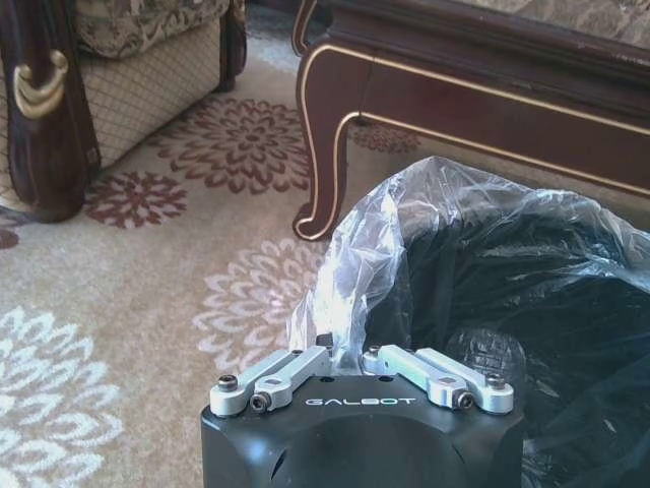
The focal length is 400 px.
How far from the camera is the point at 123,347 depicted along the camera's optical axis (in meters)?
0.628

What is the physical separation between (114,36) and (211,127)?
47.4cm

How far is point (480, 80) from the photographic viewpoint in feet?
2.019

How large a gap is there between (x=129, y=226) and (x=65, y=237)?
11.6cm

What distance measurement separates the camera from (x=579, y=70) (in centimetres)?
56.7

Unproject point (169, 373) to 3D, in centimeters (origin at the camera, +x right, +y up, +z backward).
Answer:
(-24.1, -19.0, -61.0)

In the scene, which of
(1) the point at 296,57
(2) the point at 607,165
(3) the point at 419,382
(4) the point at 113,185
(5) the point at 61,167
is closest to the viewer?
(3) the point at 419,382

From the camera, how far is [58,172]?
2.415ft

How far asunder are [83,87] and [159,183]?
0.264 m

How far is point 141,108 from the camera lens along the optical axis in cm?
94.7

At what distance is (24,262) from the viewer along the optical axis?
71.3cm

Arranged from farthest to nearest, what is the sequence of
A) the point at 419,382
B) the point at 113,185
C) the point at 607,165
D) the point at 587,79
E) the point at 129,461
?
the point at 113,185 → the point at 607,165 → the point at 587,79 → the point at 129,461 → the point at 419,382

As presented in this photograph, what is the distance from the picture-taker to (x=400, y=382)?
155 millimetres

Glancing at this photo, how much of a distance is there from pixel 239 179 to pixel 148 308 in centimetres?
45.1

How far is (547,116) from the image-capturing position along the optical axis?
626 mm

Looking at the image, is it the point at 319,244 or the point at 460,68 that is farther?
the point at 319,244

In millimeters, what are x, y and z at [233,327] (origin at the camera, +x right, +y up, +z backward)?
(-161, -135, -693)

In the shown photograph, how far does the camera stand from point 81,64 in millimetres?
733

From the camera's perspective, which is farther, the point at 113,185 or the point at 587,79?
the point at 113,185

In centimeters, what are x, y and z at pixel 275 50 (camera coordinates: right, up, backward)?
(-23.7, 93.9, -187.1)

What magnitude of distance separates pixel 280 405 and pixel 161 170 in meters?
0.980

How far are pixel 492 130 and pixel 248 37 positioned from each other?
1.673 m

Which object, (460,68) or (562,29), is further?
(460,68)
